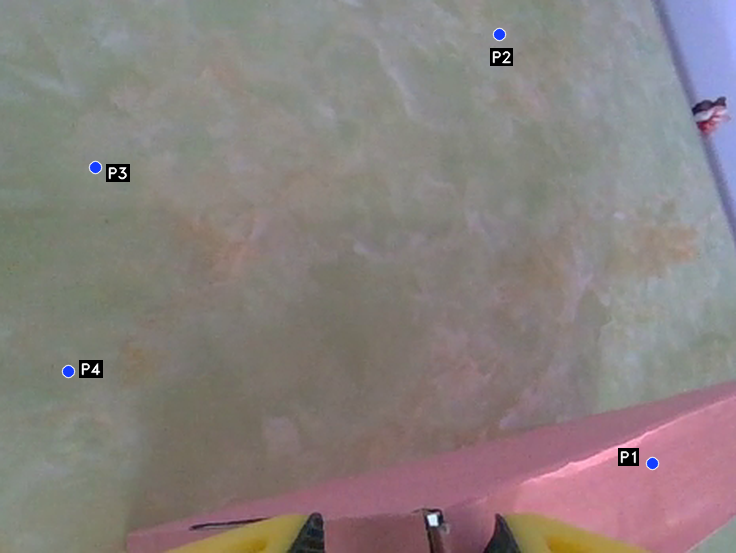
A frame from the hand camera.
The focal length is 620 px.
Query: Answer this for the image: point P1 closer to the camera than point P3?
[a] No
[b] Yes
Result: [b] Yes
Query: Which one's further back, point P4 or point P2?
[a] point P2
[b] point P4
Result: [a] point P2
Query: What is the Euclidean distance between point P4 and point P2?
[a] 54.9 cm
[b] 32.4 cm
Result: [b] 32.4 cm
